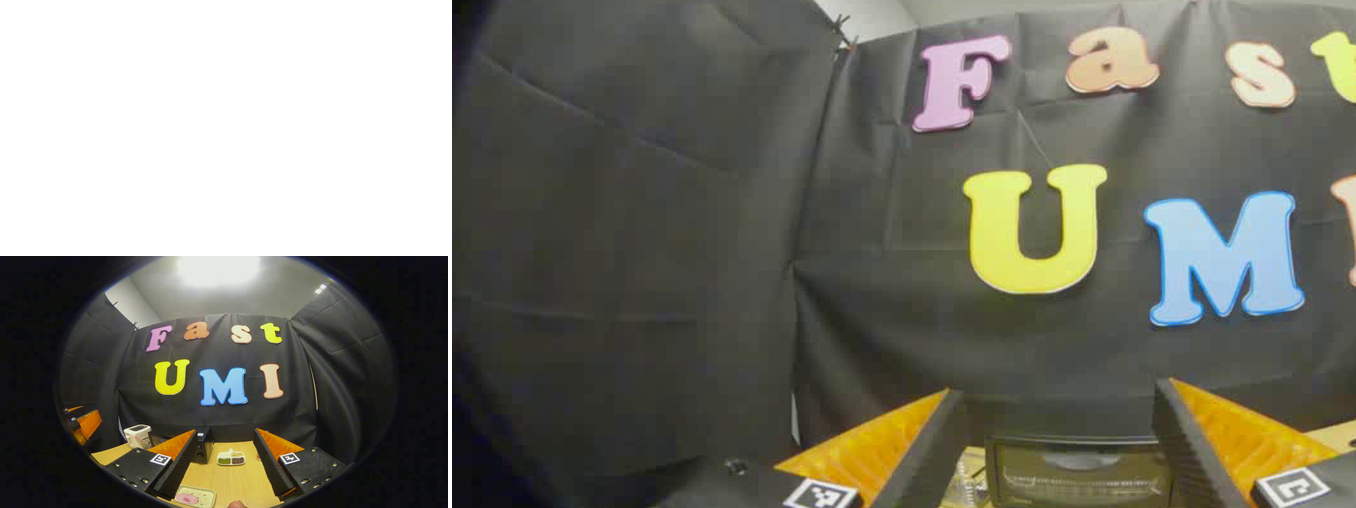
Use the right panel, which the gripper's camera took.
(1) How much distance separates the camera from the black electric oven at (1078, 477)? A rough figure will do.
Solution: About 51 cm
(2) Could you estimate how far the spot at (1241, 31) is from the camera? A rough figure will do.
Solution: About 72 cm
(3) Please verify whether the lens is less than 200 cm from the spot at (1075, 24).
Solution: Yes
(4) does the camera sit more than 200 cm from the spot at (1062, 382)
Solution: No
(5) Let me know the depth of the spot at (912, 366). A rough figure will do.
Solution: About 101 cm
